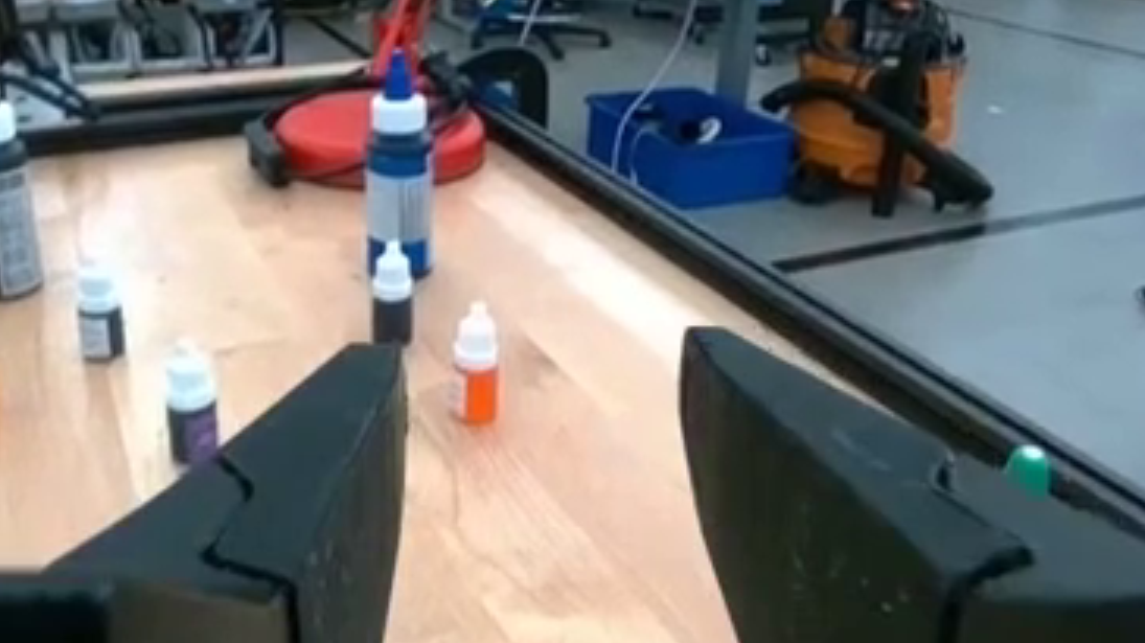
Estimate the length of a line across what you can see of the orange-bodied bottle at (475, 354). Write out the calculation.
Physical size ≈ 5.0 cm
Endpoints: (475, 302), (475, 425)
Apparent size = 425 − 302 = 123 px
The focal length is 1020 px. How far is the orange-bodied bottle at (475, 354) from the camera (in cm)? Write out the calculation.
Depth = focal length × physical size / apparent size = 1020 × 5.0 / 123 = 41.5 cm
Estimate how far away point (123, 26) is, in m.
2.34
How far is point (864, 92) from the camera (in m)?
2.88
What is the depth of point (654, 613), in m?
0.32
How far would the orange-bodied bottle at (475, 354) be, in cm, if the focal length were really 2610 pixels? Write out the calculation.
Depth = focal length × physical size / apparent size = 2610 × 5.0 / 123 = 106.1 cm
